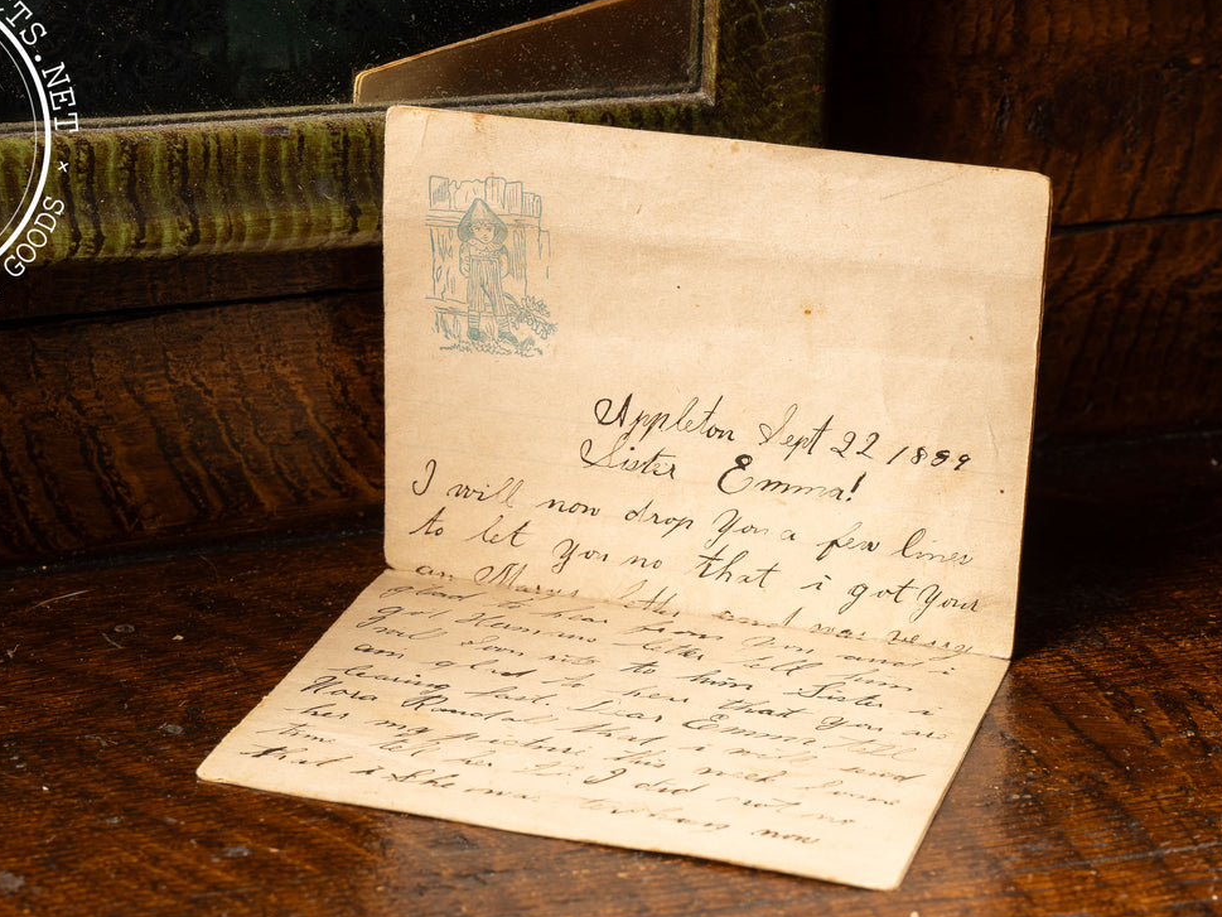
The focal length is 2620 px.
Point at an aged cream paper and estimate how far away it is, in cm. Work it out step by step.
Pixel: (681, 497)
Endpoints: (483, 823), (879, 159)
Apparent size = √((879 − 483)² + (823 − 159)²) = 773 px
True size ≈ 22.8 cm
Depth = focal length × true size ÷ apparent size = 2620 × 22.8 ÷ 773 = 77.3 cm
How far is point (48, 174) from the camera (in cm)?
77.5
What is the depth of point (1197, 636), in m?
0.783
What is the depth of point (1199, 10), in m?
0.859
